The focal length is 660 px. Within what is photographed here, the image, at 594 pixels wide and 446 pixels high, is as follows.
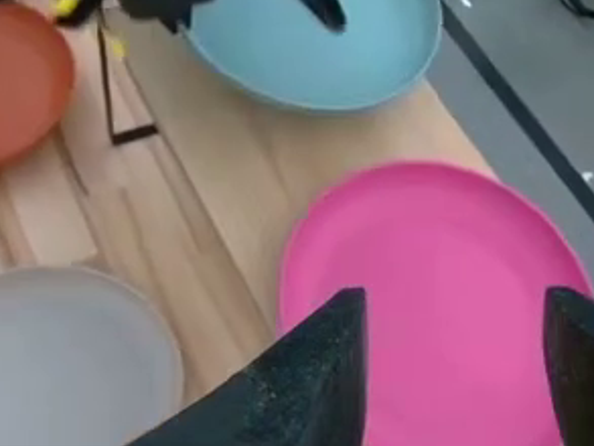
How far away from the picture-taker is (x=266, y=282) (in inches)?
15.50

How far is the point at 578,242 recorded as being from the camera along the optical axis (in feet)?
5.58

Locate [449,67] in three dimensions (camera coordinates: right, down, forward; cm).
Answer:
(46.9, -47.8, 196.6)

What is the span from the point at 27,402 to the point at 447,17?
1912 mm

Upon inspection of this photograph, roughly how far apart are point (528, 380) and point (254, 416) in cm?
36.0

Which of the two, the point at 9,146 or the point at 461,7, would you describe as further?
the point at 461,7

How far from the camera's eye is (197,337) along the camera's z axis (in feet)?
1.72

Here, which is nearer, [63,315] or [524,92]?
[63,315]

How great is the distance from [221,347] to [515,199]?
253 mm

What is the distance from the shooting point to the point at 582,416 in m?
0.09

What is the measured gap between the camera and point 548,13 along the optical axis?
2.20 meters

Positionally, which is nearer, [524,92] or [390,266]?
[390,266]

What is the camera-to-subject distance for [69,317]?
20.34 inches

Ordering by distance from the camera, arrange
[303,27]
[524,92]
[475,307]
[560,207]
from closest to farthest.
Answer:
1. [475,307]
2. [303,27]
3. [560,207]
4. [524,92]

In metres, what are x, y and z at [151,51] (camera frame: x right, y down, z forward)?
(-0.098, -0.117, 0.465)

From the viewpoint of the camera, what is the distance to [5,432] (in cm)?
47.1

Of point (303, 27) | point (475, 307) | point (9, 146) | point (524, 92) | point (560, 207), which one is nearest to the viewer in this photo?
point (475, 307)

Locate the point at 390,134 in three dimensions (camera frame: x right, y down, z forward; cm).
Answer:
(6.8, -6.3, 46.7)

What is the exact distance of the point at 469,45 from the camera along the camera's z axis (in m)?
2.03

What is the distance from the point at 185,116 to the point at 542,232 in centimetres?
24.4

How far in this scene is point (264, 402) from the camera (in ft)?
0.23

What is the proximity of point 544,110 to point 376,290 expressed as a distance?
68.67 inches

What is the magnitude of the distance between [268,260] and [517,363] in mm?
165
